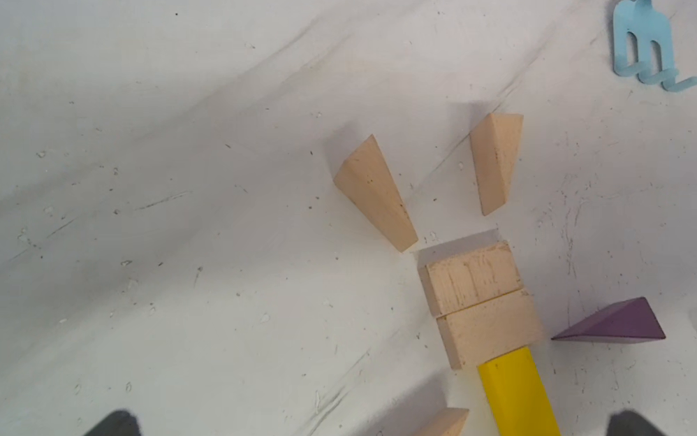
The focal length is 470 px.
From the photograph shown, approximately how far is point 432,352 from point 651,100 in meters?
0.294

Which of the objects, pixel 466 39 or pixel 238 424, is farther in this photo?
pixel 466 39

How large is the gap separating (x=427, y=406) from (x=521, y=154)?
0.176m

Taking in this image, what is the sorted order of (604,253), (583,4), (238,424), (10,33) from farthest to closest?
(583,4)
(604,253)
(10,33)
(238,424)

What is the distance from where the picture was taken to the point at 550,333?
0.301 metres

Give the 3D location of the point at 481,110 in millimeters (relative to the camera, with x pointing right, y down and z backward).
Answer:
(99, -76, -338)

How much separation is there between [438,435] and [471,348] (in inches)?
1.98

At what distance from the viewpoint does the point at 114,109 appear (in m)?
0.274

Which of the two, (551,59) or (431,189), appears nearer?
(431,189)

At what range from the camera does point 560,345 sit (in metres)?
0.300

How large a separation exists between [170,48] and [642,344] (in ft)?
1.176

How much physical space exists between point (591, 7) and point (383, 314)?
33.0 centimetres

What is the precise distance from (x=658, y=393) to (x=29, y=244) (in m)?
0.378

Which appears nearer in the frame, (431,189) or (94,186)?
(94,186)

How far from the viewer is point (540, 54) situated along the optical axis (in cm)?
36.9

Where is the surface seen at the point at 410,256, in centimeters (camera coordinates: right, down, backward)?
(3.9, 2.1, -29.2)

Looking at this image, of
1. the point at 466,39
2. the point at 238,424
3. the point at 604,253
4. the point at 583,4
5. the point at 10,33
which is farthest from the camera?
the point at 583,4

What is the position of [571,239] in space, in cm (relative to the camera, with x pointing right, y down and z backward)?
(15.8, 1.3, -32.5)

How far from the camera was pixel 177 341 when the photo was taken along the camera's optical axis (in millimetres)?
249

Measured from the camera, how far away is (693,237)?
0.353 m

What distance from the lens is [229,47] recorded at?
30.3 cm

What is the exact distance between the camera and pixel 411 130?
31.8cm

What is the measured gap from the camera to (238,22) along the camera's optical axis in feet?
1.014
